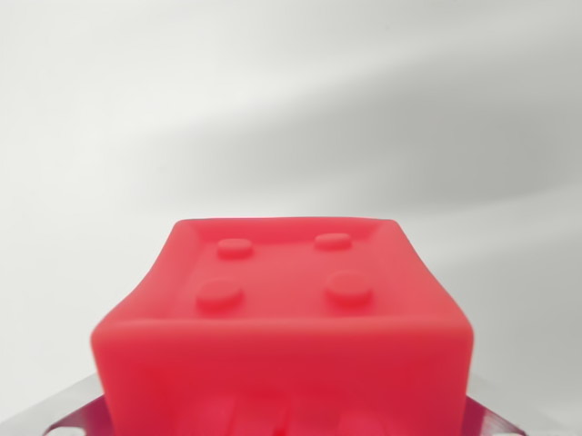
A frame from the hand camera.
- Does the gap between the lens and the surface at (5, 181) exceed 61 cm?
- no
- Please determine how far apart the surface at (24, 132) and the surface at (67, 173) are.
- 2.9 cm
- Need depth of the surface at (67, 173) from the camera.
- 24.4 cm
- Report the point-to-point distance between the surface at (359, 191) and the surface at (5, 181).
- 18.7 cm
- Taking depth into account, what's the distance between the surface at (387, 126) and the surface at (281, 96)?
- 5.6 cm
